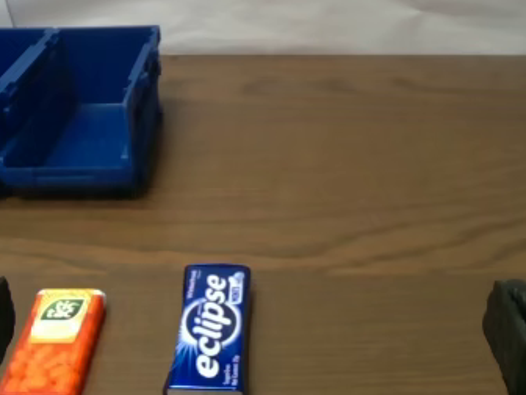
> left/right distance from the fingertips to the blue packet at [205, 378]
Left 2.4 centimeters
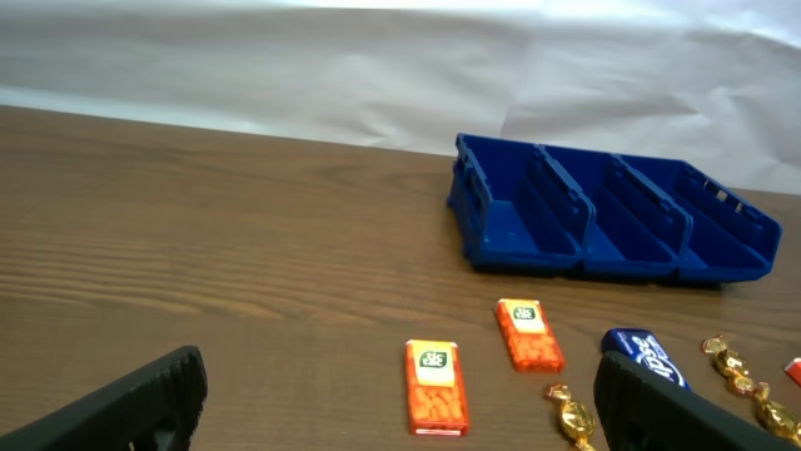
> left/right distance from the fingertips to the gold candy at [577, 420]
Right 11.3 centimeters
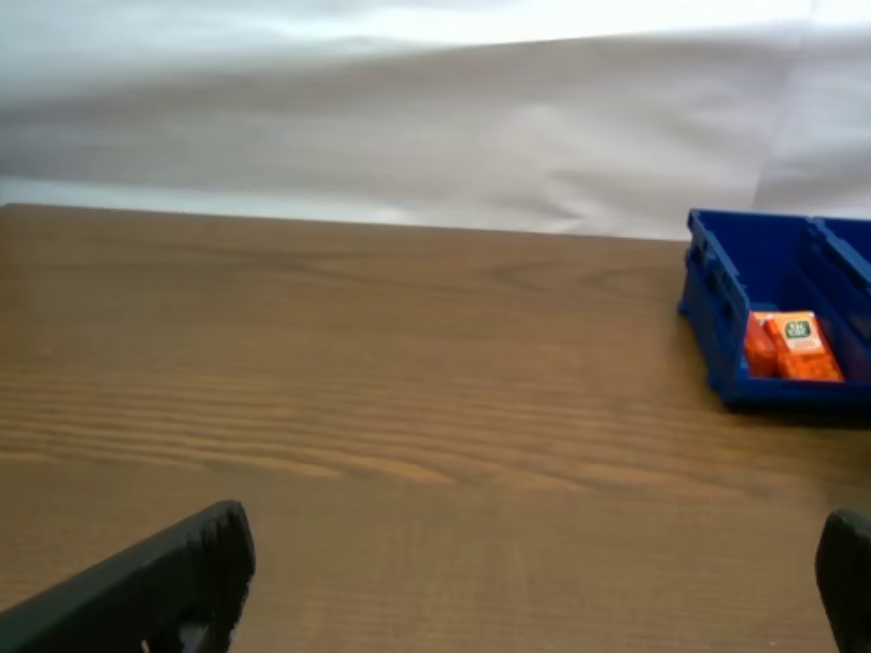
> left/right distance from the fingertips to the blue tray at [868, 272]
Right 20.7 centimeters
